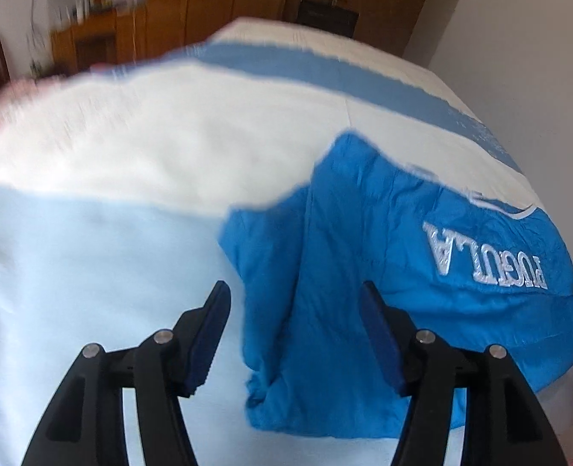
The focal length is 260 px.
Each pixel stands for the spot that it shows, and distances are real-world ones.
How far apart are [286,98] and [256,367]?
383 mm

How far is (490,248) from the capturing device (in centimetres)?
25.1

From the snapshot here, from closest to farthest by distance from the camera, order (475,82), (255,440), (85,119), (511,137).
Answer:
(255,440) → (85,119) → (511,137) → (475,82)

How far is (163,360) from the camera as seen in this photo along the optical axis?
66 millimetres

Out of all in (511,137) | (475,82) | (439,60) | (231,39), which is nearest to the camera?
(231,39)

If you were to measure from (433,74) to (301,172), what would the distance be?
114.7 cm

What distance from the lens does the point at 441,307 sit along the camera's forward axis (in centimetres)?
20.1

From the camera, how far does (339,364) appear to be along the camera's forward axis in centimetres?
15.8

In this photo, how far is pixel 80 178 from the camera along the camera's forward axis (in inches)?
8.71

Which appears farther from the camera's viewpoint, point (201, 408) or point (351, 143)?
point (351, 143)

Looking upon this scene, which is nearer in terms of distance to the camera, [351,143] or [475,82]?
[351,143]

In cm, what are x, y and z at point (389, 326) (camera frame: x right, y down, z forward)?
(3.5, 3.3, 8.3)

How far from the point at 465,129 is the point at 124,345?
787 millimetres

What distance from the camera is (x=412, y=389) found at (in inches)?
2.40

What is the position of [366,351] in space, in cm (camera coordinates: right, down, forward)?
(5.5, 8.3, 16.6)

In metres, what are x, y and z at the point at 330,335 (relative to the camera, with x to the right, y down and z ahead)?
(0.030, 0.070, 0.168)

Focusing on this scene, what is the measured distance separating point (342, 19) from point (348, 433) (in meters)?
1.90

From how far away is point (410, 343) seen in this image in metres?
0.07

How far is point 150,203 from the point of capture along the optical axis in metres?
0.22

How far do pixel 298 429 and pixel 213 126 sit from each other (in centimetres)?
32.5

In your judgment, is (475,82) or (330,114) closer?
(330,114)

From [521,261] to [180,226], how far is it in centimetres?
41.2

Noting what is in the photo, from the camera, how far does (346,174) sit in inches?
10.52
